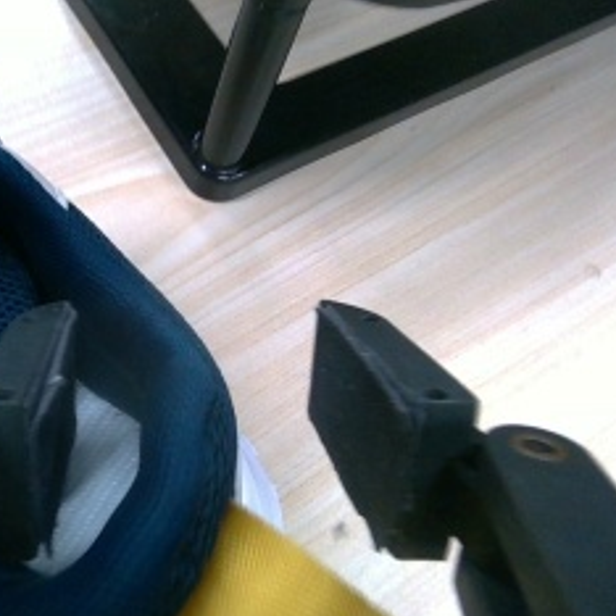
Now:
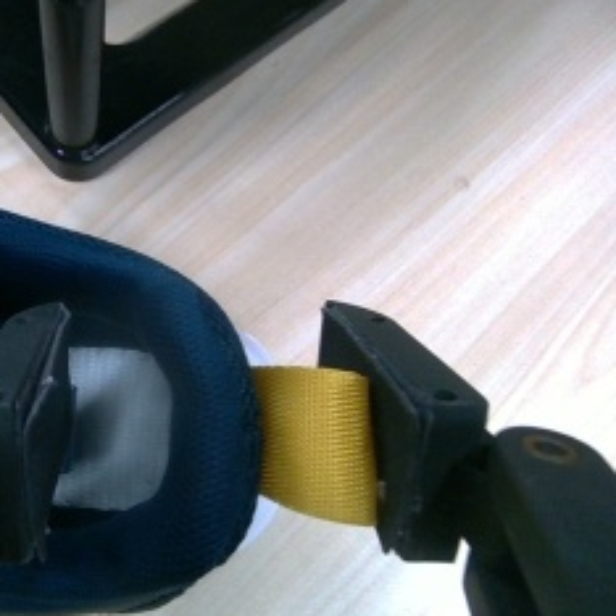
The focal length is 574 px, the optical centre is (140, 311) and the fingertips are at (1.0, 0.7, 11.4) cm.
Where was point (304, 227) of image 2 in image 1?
[426, 284]
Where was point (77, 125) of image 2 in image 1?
[227, 146]
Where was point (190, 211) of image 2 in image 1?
[315, 249]
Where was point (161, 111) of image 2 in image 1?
[300, 152]
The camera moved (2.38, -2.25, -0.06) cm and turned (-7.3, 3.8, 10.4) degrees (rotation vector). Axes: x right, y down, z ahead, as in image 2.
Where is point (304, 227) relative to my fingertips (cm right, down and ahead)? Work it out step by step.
In image 1: (426, 284)
Lens distortion: small
With the camera's turn undone = (426, 284) rotated by (7.3, -3.8, -10.4) degrees = (369, 165)
Parallax in x = 369 - 304 = 65 px
Pixels from centre = 369 - 140 = 229 px
Depth = (focal length * move right - pixels from centre * move ahead) / parallax = (574 * 2.38 - 229 * (-0.06)) / 65 = (1366.12 - (-13.74)) / 65 = 1379.86 / 65 = 21.2 cm
Right of the camera = (x - centre x) * depth / focal length = (304 - 140) * 21.2 / 574 = 6.1 cm
Down from the camera = (y - centre y) * depth / focal length = (227 - 311) * 21.2 / 574 = -3.1 cm
From the fingertips = (right, down, depth) - fingertips = (6.1, -3.1, 21.2) - (1.0, 0.7, 11.4) = (5.1, -3.8, 9.8) cm
Between the fingers? no
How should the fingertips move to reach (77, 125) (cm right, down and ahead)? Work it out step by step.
In image 1: (227, 146)
Lens distortion: small
With the camera's turn undone = (227, 146) rotated by (7.3, -3.8, -10.4) degrees = (153, 55)
Parallax in x = 153 - 77 = 76 px
Pixels from centre = 153 - 140 = 13 px
Depth = (focal length * move right - pixels from centre * move ahead) / parallax = (574 * 2.38 - 13 * (-0.06)) / 76 = (1366.12 - (-0.78)) / 76 = 1366.9 / 76 = 18.0 cm
Right of the camera = (x - centre x) * depth / focal length = (77 - 140) * 18.0 / 574 = -2.0 cm
Down from the camera = (y - centre y) * depth / focal length = (125 - 311) * 18.0 / 574 = -5.8 cm
From the fingertips = (right, down, depth) - fingertips = (-2.0, -5.8, 18.0) - (1.0, 0.7, 11.4) = (-3.0, -6.5, 6.6) cm
Between the fingers? no
